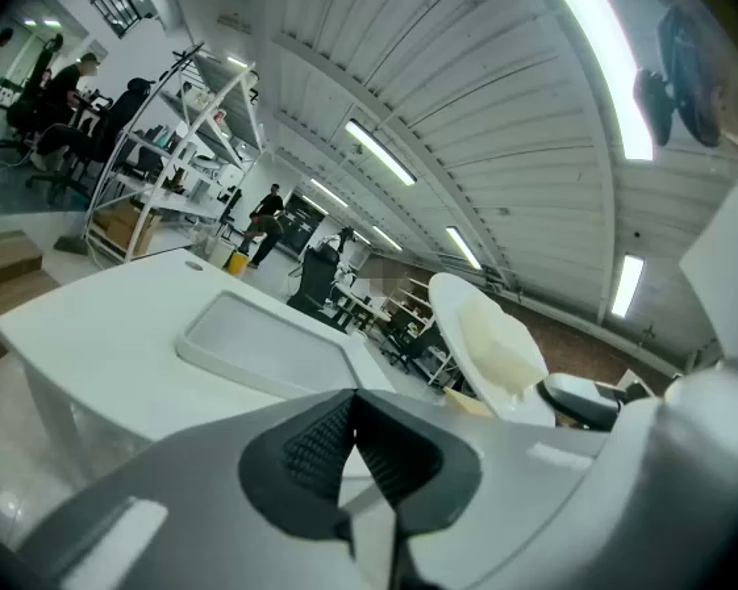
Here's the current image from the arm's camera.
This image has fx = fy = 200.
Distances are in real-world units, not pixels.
measured distance the point at [397, 168] to the point at [190, 276]: 2.34 meters
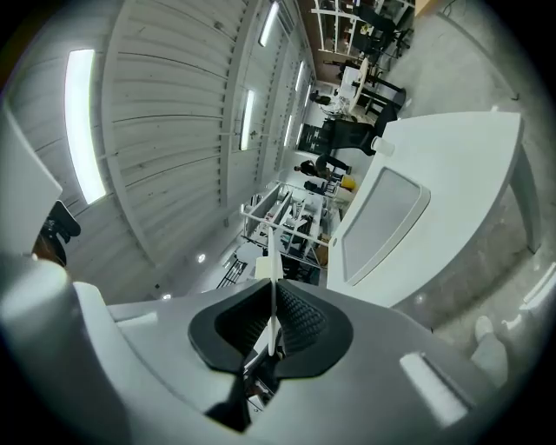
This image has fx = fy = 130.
measured distance the point at [228, 156] to the point at [214, 115]: 0.71 meters
